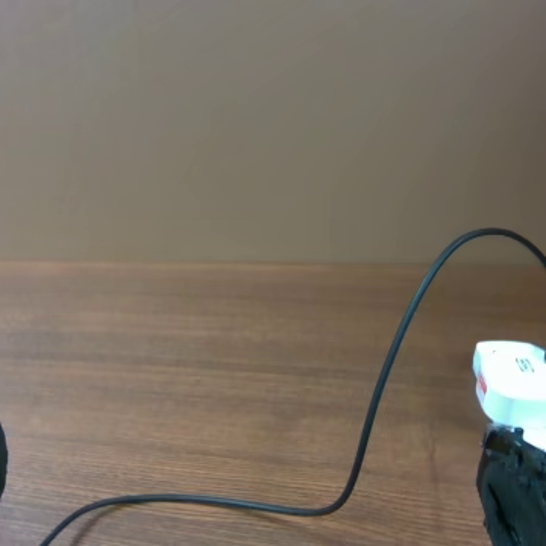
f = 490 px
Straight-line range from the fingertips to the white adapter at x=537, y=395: 28 cm.
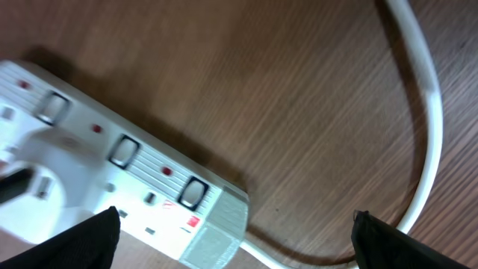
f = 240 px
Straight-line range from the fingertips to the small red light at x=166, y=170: 8 cm.
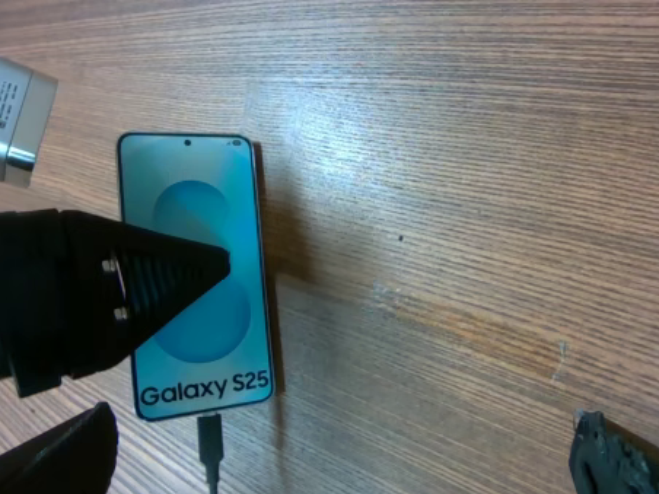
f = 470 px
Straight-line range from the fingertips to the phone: 15 cm.
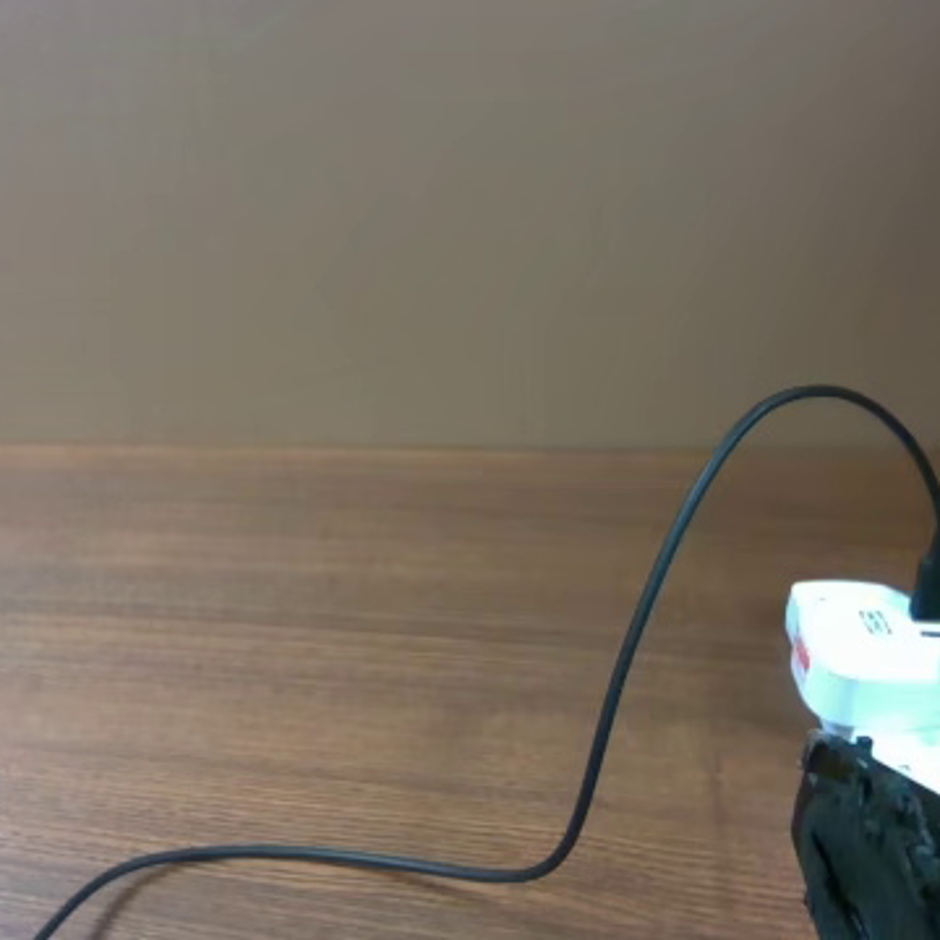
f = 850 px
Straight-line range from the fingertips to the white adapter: 28 cm.
